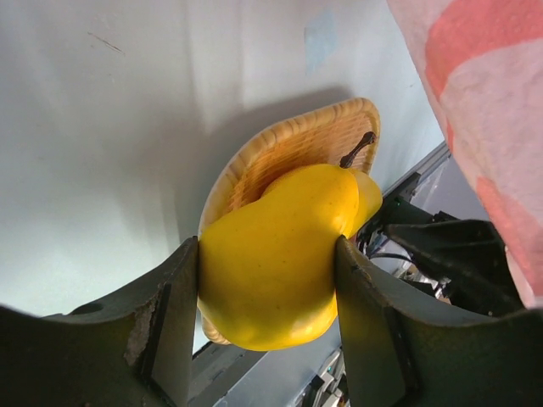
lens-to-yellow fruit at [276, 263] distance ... 0.125 m
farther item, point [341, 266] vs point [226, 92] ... point [226, 92]
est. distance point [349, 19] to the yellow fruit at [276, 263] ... 0.179 m
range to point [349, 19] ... 0.219 m
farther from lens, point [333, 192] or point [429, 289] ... point [429, 289]
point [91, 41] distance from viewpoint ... 0.114 m
